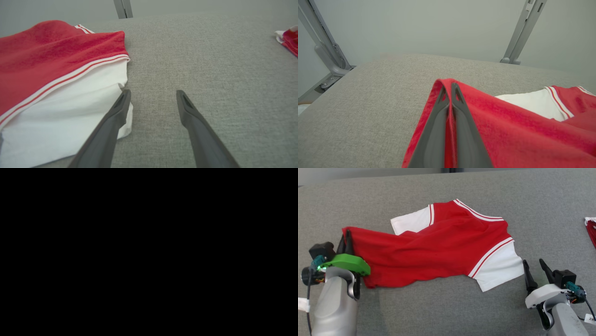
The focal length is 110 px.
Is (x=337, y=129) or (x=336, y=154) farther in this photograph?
(x=337, y=129)

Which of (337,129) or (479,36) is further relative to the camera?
(479,36)

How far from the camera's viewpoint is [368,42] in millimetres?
610

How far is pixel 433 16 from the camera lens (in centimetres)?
50.1

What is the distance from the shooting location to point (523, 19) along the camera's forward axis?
0.47 meters

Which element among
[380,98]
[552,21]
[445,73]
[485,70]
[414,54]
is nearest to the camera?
[380,98]

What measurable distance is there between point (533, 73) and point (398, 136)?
0.33 m

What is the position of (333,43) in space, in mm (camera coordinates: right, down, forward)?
(-663, -210, 620)

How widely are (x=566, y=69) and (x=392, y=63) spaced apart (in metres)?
0.84

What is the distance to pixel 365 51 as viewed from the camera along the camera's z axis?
650 millimetres

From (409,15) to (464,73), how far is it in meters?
0.42

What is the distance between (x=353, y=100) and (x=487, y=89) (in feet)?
0.83

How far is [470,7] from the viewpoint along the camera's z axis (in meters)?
0.47

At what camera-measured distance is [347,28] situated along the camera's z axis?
0.56 meters

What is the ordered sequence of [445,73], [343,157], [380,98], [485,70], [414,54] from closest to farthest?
[343,157] < [380,98] < [445,73] < [485,70] < [414,54]

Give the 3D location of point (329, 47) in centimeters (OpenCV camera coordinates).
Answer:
(-67.8, -18.5, 61.5)

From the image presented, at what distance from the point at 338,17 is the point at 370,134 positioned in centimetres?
69.2

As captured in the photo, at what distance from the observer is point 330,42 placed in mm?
612

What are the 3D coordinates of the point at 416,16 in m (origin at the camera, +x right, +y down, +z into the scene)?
(-0.140, -0.284, 0.507)

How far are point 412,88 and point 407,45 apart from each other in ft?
1.49

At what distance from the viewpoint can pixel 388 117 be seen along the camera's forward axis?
17.4 centimetres

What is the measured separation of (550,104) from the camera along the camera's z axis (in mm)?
205

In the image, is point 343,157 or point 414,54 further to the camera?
point 414,54
